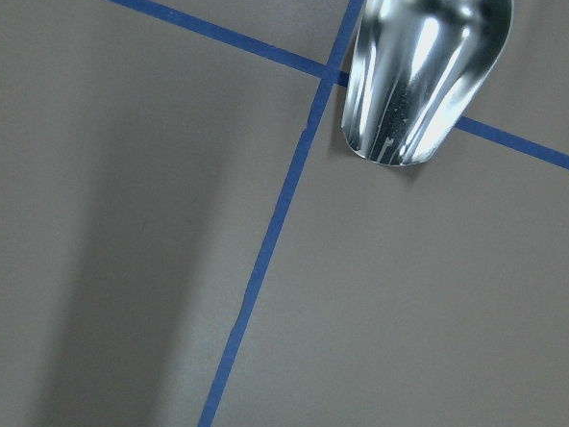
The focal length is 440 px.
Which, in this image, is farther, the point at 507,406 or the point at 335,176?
the point at 507,406

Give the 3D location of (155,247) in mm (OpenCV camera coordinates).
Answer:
(-98, 26, 337)

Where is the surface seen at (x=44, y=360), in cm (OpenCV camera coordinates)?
(-18.5, 11.3, 34.2)

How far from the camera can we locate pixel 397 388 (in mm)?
356

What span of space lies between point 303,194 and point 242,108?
7.9 centimetres

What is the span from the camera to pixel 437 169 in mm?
340

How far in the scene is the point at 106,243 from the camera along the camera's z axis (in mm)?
335

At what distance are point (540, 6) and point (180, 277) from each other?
0.34 metres

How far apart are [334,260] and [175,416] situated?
0.18 m

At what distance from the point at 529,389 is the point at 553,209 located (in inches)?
5.79

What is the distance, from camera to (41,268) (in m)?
0.34

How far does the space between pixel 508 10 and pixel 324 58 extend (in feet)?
0.43

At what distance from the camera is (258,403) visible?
353 mm

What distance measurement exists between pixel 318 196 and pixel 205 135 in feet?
0.32

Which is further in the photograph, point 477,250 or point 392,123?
point 477,250

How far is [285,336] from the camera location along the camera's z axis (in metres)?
0.35

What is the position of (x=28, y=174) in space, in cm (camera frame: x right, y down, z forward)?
(-19.0, -2.9, 32.8)

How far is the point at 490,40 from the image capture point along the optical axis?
0.30 metres

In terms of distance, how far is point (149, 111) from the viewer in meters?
0.33

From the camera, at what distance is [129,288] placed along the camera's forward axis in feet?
1.11

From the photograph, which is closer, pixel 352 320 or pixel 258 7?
pixel 258 7
